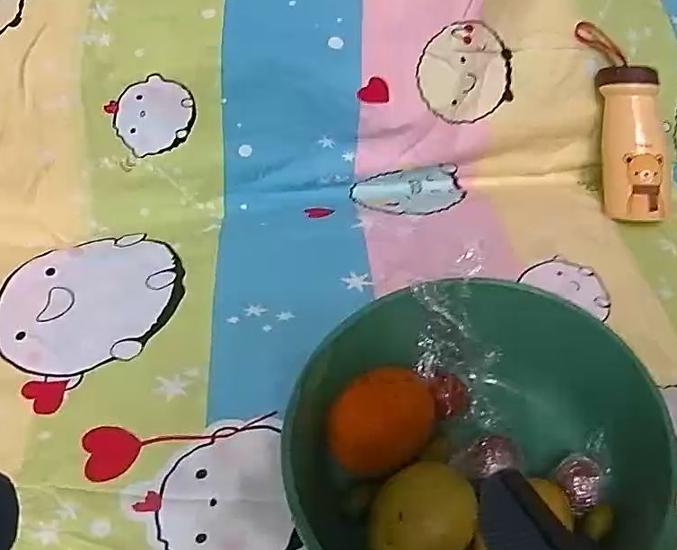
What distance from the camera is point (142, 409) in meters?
0.340

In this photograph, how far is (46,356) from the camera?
367 mm

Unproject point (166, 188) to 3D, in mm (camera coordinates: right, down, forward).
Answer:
(-157, -81, 487)

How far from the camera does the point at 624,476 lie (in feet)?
0.888

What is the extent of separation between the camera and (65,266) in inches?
17.00

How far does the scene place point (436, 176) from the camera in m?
0.506

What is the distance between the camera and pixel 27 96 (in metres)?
0.423

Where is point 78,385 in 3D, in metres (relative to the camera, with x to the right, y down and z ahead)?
(-0.182, 0.077, 0.351)

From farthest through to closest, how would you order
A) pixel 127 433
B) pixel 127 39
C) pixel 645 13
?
pixel 645 13 > pixel 127 39 > pixel 127 433

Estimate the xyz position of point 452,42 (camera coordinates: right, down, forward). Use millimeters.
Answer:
(102, -199, 437)

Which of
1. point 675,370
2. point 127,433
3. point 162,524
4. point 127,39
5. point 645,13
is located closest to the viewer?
point 162,524

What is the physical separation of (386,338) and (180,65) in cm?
29.5

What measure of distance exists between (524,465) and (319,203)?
291 millimetres

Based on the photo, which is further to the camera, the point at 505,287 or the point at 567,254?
the point at 567,254

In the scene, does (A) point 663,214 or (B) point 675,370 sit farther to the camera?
(A) point 663,214

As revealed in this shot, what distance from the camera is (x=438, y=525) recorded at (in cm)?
24.2

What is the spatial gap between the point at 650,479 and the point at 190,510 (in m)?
0.262

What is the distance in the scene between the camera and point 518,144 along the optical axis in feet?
1.621

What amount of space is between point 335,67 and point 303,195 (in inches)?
4.80

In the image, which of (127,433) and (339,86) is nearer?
(127,433)

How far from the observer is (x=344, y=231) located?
46.5 cm

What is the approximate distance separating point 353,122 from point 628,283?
10.77 inches

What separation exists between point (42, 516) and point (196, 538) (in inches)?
4.00
